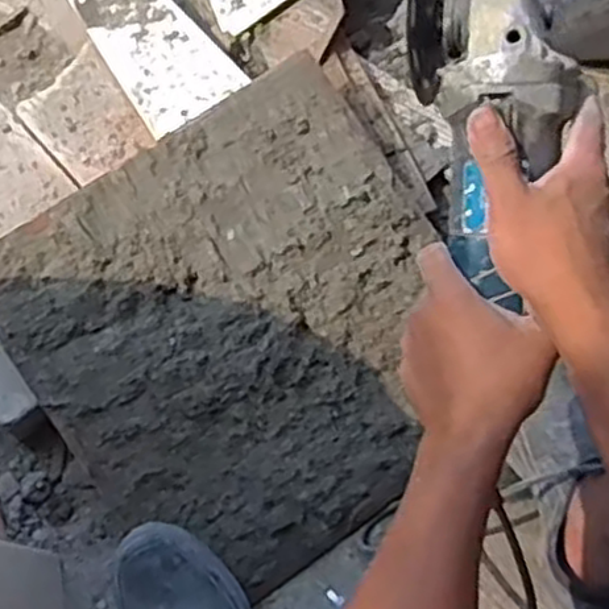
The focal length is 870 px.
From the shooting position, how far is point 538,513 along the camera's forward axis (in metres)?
0.798

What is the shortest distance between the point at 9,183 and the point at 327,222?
31.6 cm

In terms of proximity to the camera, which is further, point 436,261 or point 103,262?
point 103,262

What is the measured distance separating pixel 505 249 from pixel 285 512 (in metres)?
0.383

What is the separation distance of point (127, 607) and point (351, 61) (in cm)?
59.3

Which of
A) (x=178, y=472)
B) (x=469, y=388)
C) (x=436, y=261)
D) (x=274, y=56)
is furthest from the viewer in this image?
(x=274, y=56)

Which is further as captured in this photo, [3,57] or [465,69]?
[3,57]

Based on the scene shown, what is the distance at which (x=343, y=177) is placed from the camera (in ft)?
2.764

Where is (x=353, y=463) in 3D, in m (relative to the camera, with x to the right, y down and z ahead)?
(0.045, 0.146, 0.801)

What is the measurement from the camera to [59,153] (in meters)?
0.860

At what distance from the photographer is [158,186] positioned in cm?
80.6

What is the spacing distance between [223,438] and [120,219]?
22.1cm

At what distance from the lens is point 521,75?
496mm

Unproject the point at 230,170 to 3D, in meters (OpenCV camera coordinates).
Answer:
(-0.071, -0.126, 0.825)

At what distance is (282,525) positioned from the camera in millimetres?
780

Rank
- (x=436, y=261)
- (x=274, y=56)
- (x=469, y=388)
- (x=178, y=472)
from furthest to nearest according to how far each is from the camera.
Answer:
1. (x=274, y=56)
2. (x=178, y=472)
3. (x=436, y=261)
4. (x=469, y=388)

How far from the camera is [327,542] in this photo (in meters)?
0.790

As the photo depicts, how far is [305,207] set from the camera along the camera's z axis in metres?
0.833

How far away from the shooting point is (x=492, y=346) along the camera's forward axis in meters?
0.503

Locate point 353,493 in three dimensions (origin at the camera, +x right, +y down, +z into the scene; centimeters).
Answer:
(4.5, 17.3, 79.8)

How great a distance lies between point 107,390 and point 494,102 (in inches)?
16.90

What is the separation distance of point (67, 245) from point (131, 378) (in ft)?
0.436

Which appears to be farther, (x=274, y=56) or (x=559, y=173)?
(x=274, y=56)
